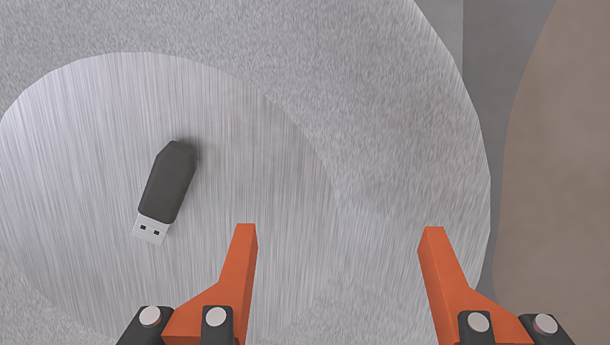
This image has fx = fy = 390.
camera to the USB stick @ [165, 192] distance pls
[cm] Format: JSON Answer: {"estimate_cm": 13.9}
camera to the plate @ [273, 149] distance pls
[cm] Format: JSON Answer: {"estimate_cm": 14.0}
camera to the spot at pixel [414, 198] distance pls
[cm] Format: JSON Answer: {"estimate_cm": 13.7}
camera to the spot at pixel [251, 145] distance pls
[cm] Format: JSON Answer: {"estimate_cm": 14.0}
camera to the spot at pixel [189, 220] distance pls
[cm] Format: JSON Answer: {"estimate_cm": 15.3}
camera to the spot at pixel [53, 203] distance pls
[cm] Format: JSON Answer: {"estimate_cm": 15.1}
